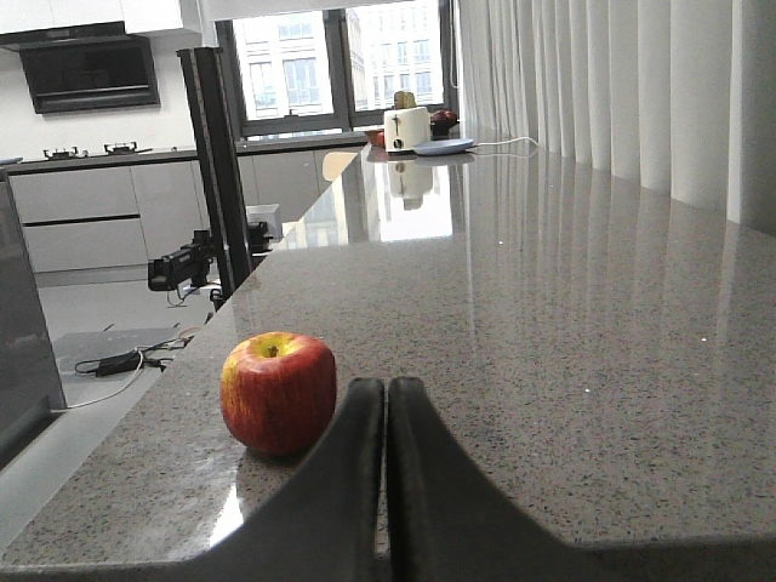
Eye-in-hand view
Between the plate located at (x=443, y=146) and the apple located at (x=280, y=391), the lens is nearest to the apple.
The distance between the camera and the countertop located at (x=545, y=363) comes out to 0.5 metres.
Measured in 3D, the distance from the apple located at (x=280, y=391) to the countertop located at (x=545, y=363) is 0.2 metres.
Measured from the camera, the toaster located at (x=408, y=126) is 2.3 metres away.
